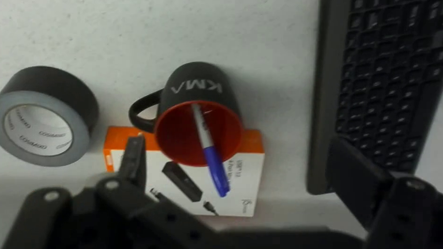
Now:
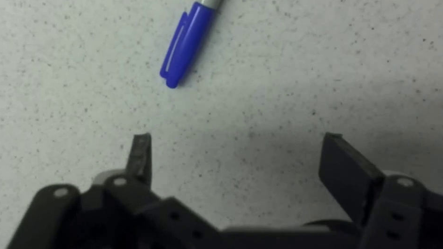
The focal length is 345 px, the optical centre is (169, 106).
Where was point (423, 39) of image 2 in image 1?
out of view
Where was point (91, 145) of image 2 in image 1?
[49, 11]
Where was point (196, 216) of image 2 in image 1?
on the gripper
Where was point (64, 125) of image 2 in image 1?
out of view
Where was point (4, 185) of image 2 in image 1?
out of view
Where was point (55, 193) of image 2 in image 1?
on the gripper
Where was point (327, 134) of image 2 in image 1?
on the gripper
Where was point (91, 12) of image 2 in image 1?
out of view
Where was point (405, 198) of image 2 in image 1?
on the gripper
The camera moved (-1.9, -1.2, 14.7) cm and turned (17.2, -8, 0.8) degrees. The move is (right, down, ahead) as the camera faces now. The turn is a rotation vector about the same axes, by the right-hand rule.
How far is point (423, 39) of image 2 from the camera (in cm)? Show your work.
Same point in image 1: out of view, so can't triangulate
Estimated depth ≈ 17.8 cm
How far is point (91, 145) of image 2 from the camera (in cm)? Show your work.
Same point in image 1: (49, 11)
Lens distortion: small
Corrected for the turn = (49, 11) rotated by (-17.2, 8, -0.8) degrees = (104, 120)
Parallax in y = 120 − 145 = -25 px
Pixels from centre = 120 − 106 = 14 px
Depth = (focal length × move down − pixels from centre × move ahead) ÷ parallax = (345 × (-1.2) − 14 × 14.7) ÷ (-25) = (-414 − 205.8) ÷ (-25) = -619.8 ÷ (-25) = 24.8 cm
